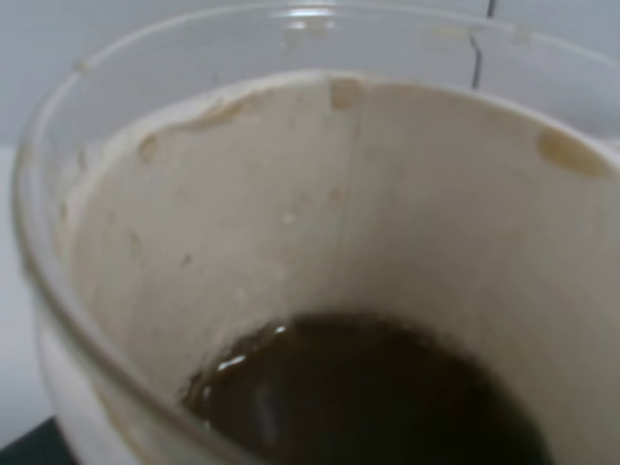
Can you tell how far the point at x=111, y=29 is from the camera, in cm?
Estimated at 33.6cm.

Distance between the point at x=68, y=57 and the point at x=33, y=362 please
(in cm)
I'd say 21.7cm.

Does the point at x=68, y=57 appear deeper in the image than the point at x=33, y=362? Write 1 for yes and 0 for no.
1

